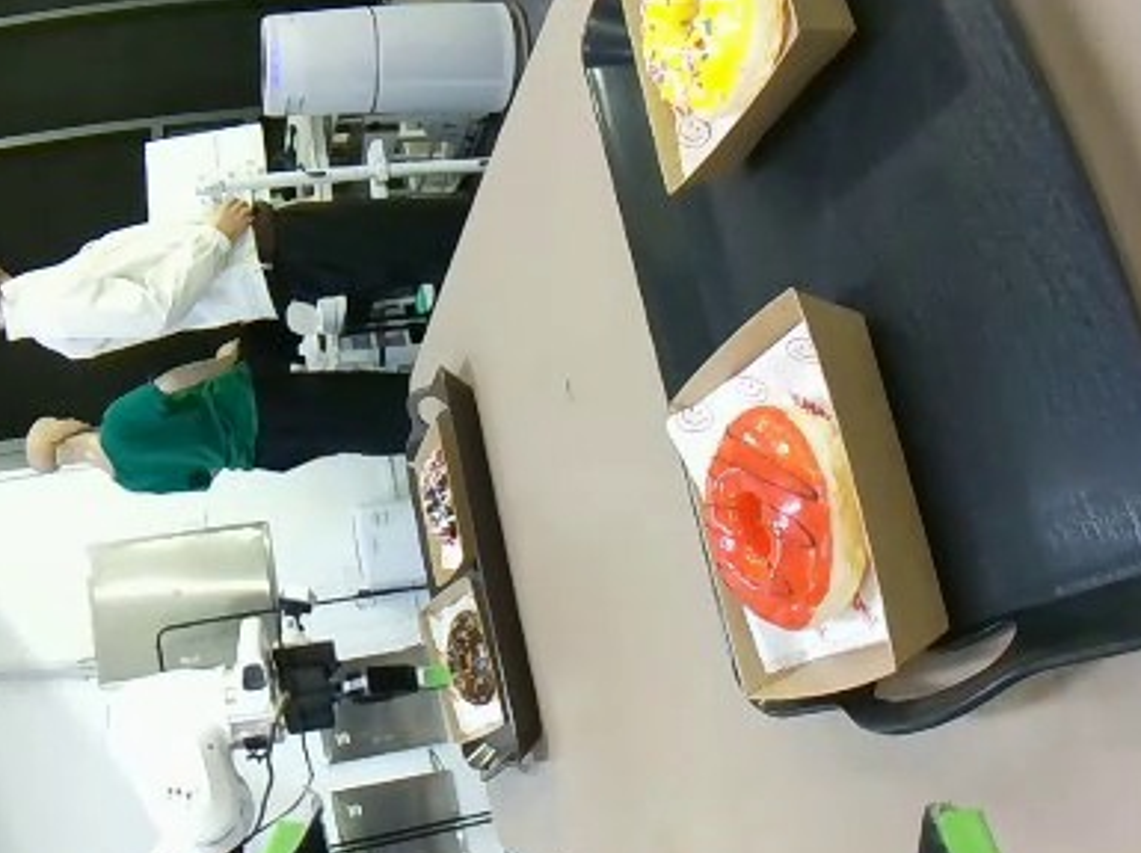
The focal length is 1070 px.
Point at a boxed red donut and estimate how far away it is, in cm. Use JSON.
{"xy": [780, 427], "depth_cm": 41.1}
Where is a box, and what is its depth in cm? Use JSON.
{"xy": [819, 28], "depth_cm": 34.7}
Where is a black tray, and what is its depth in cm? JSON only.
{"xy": [917, 191], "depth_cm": 35.5}
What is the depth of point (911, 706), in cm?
35.6
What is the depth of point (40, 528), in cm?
425.5
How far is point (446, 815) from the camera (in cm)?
457.7
